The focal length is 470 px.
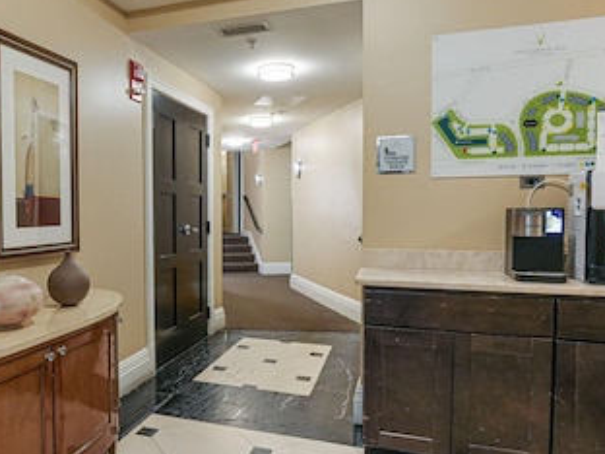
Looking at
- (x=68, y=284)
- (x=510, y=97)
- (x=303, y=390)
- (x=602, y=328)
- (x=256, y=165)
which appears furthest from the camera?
(x=256, y=165)

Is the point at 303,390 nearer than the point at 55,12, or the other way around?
the point at 55,12

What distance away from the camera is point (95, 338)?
2.13 meters

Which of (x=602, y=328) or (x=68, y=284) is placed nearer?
(x=68, y=284)

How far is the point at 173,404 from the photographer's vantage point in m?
3.11

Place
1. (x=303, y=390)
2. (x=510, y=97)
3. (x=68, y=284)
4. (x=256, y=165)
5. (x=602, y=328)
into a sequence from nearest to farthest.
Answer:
(x=68, y=284)
(x=602, y=328)
(x=510, y=97)
(x=303, y=390)
(x=256, y=165)

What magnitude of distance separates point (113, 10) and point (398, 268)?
2599 millimetres

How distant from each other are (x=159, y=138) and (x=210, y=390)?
206 cm

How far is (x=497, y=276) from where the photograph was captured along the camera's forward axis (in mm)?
2849

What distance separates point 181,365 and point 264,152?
21.0ft

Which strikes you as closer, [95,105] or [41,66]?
[41,66]

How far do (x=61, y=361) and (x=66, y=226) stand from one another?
104cm

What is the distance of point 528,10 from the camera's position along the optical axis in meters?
3.00

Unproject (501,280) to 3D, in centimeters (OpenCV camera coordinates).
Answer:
(94, 27, 270)

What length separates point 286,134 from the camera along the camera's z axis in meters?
8.27

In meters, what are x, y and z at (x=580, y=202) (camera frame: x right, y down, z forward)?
(1.30, -0.12, 2.74)

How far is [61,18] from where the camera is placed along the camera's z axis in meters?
2.59

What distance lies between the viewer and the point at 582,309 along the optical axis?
99.0 inches

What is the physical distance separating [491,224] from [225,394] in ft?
6.65

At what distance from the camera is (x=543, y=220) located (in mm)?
2665

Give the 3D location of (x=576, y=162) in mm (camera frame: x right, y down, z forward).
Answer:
(1390, -345, 2977)

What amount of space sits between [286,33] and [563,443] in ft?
9.68

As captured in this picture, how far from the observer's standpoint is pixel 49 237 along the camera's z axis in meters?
2.46
